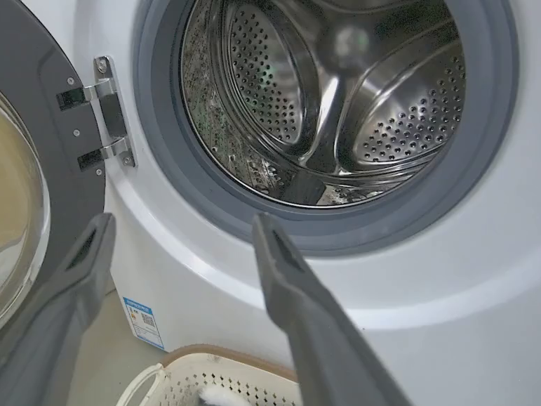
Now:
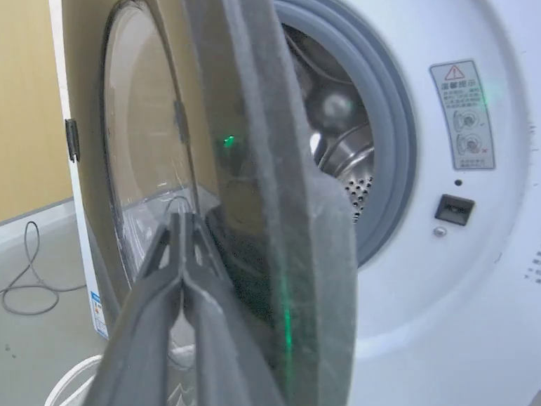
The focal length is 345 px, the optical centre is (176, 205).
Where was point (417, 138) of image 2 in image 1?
[521, 29]
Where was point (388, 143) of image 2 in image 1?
[484, 43]
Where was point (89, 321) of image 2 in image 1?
[127, 329]
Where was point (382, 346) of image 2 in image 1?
[497, 294]
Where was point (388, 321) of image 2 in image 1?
[500, 263]
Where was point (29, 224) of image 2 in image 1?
hidden
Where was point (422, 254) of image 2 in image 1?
[540, 174]
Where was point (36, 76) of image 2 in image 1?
hidden
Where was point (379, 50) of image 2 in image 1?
out of view
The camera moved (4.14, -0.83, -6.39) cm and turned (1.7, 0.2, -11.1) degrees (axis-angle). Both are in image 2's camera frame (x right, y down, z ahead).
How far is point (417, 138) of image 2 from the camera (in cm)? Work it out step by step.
Same point in image 1: (521, 29)
Lens distortion: too large to triangulate
Estimated depth ≈ 27.2 cm
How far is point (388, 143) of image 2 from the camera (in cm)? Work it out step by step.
Same point in image 1: (484, 43)
Lens distortion: too large to triangulate
Estimated depth ≈ 28.3 cm
